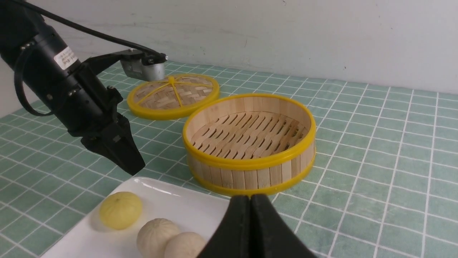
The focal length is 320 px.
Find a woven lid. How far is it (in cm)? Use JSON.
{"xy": [193, 94], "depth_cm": 75.9}
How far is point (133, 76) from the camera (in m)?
0.392
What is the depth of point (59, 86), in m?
0.328
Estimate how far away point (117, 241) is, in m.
0.436
